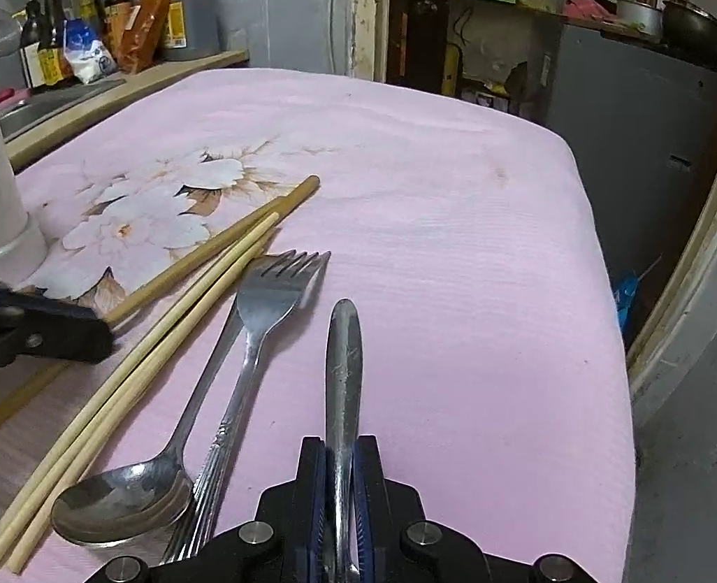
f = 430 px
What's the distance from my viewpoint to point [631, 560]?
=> 68.2 centimeters
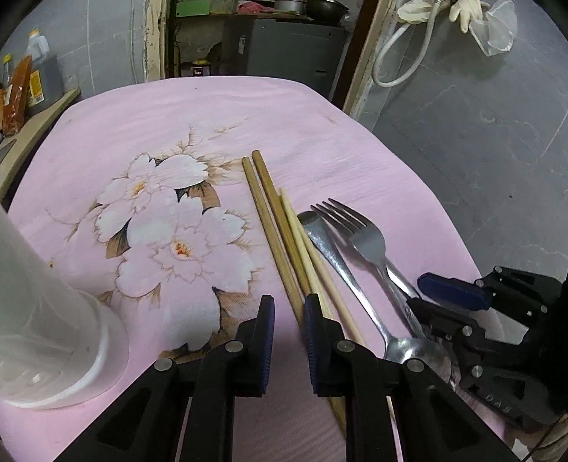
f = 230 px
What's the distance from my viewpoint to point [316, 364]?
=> 7.1 centimeters
